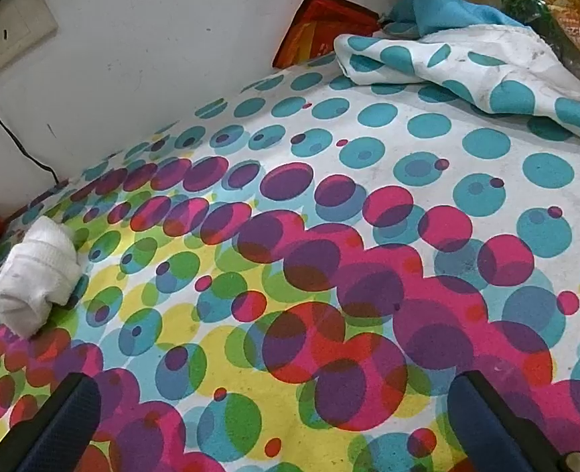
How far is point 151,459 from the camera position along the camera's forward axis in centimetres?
12.8

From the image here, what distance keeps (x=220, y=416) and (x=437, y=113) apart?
18.6 cm

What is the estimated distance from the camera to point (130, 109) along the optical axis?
11.84 inches

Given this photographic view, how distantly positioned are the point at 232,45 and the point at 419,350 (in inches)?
10.42

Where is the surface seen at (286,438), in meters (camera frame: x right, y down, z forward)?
(-0.001, 0.065, 0.121)

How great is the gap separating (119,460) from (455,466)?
0.120 metres

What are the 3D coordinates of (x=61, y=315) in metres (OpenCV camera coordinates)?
(-0.127, 0.043, 0.202)

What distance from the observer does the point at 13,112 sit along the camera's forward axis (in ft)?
0.868

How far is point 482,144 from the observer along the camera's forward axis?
0.603 feet

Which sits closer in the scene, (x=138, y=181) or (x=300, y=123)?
(x=300, y=123)

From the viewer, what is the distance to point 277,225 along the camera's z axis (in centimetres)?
19.1

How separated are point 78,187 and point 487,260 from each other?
0.295 metres

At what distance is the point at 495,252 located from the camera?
5.58 inches

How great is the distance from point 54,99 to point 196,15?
0.127m

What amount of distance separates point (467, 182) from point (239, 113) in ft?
0.569

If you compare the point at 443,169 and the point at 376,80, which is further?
the point at 376,80

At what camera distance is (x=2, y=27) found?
0.217 meters

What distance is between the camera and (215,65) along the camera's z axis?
11.86 inches

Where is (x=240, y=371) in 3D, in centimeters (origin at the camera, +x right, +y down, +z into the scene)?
(-1.8, 4.9, 14.4)

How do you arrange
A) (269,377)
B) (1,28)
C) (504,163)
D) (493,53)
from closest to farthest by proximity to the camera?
1. (269,377)
2. (504,163)
3. (493,53)
4. (1,28)

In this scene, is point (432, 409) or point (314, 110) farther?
point (314, 110)

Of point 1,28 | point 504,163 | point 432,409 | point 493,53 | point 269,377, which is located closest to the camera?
point 432,409

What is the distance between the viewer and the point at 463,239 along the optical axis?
0.151 metres
